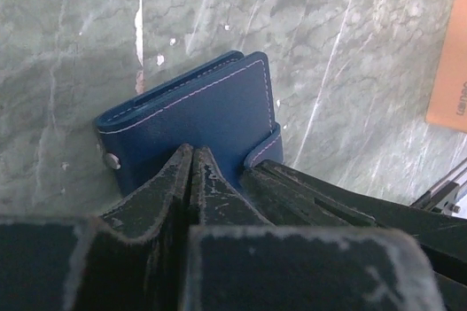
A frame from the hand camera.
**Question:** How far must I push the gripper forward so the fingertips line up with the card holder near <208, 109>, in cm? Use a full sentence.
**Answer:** The forward offset of the card holder near <208, 109> from the gripper's fingertips along the gripper's pointing direction is 1.5 cm.

